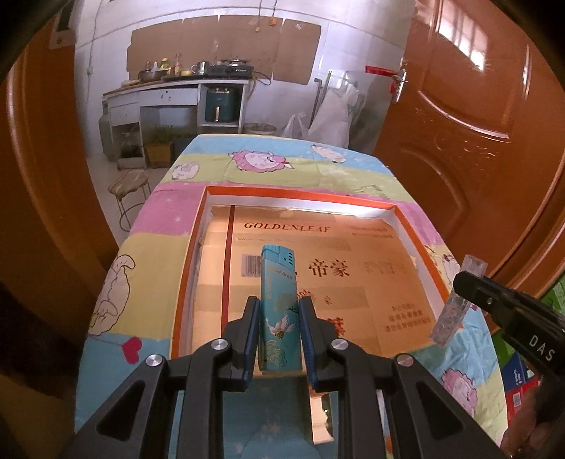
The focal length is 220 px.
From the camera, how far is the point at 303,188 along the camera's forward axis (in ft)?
1.205

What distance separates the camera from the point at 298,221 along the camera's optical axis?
29.4 centimetres

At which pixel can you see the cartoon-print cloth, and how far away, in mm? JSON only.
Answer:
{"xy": [258, 159], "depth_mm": 425}

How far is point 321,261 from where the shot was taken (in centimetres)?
24.8

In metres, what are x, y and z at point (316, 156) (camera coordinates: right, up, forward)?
(0.084, 0.214, 0.480)

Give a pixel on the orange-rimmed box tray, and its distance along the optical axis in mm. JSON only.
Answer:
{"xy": [300, 195], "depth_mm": 298}

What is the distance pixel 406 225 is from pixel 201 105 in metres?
1.605

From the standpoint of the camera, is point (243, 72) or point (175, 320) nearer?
point (175, 320)

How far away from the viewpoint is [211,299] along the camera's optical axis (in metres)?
0.197

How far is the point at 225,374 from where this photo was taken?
6.4 centimetres

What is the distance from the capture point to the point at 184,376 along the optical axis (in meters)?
0.060

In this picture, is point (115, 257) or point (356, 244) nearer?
point (115, 257)

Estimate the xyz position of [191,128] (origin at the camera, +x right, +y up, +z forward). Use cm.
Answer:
(-76.7, 101.7, 154.7)

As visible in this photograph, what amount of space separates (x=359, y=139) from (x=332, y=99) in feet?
1.224

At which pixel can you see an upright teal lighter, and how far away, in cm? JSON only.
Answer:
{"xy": [279, 311], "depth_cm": 11.4}

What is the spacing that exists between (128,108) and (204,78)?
670 mm

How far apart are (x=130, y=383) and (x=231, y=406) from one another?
0.121 metres

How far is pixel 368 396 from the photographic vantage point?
0.157ft

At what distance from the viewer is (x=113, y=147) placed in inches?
53.00

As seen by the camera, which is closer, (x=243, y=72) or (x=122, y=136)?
(x=243, y=72)
